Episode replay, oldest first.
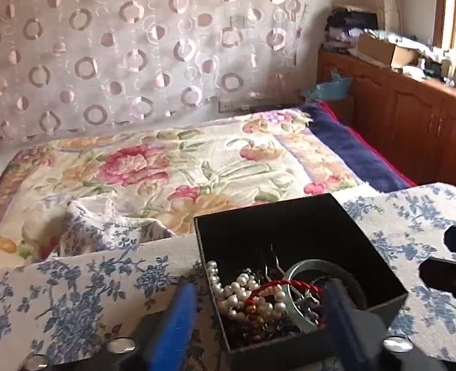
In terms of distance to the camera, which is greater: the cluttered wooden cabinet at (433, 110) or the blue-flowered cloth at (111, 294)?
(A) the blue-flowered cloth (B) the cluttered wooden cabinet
B
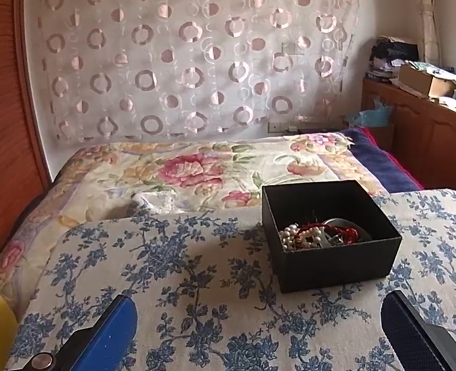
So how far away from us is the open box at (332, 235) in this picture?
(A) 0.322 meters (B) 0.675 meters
A
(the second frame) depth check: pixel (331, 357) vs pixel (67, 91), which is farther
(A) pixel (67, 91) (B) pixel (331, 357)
A
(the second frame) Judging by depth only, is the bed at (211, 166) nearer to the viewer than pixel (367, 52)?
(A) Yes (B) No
A
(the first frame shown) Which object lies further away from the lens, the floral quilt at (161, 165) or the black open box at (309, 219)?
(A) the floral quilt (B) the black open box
A
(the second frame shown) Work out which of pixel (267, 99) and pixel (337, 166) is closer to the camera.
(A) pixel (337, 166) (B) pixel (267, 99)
A
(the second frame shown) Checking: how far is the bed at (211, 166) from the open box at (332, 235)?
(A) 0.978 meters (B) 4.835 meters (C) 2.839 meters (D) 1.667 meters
A
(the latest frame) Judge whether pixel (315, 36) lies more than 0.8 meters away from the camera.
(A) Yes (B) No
A
